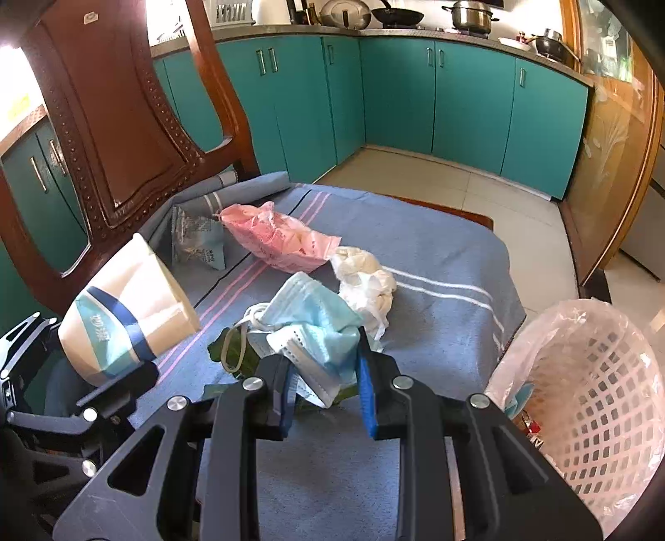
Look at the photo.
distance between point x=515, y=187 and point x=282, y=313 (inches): 60.8
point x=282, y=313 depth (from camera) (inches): 4.7
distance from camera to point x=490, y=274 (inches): 8.6
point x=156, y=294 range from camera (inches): 4.4
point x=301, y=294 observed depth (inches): 4.7
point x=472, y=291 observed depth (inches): 8.1
